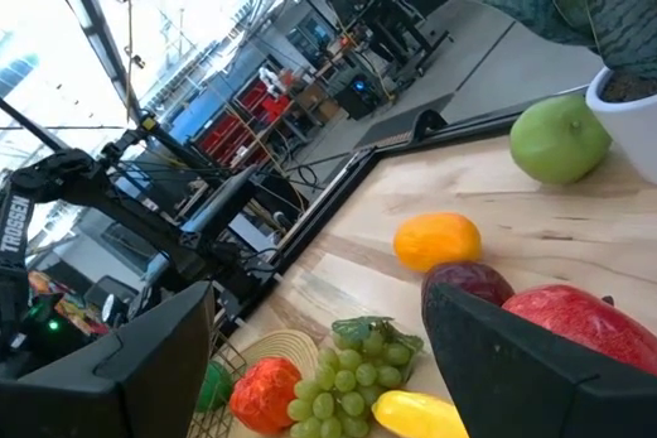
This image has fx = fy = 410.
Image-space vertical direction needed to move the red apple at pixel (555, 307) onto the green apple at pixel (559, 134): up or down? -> up
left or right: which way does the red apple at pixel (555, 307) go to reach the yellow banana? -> left
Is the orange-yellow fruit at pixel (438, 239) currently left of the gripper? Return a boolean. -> false
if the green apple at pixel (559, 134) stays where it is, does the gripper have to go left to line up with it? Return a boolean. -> false
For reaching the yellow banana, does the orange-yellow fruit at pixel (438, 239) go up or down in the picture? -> down
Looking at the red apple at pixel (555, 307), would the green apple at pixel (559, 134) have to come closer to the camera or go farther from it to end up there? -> closer
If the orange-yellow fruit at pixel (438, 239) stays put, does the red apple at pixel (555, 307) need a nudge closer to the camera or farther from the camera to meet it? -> farther
